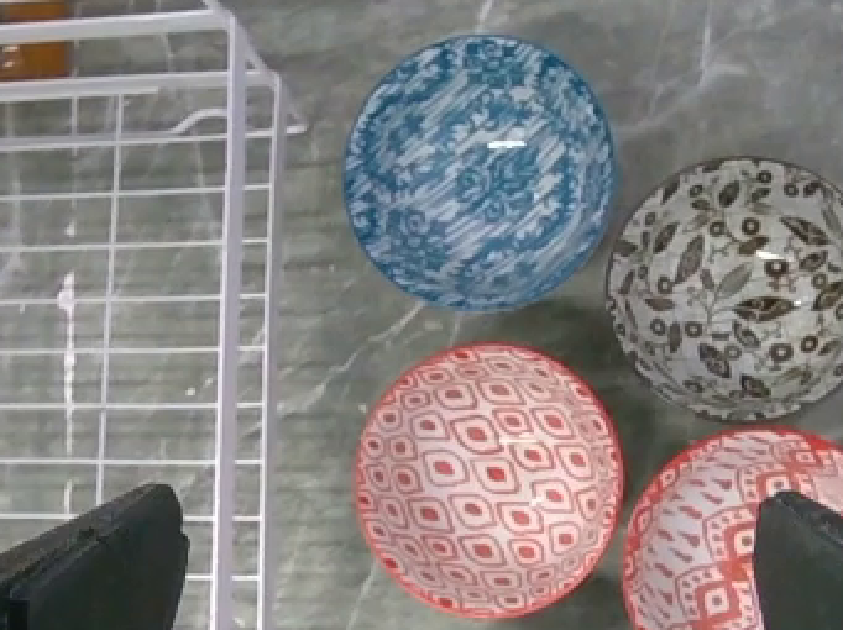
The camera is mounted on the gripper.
Tell me whether the blue bowl located at (x=480, y=151) is left or right of the brown-patterned bowl located at (x=745, y=277) in the image. left
quick one: in the image, would the brown-patterned bowl located at (x=745, y=277) go down or up to get to the blue bowl located at (x=480, y=151)? up
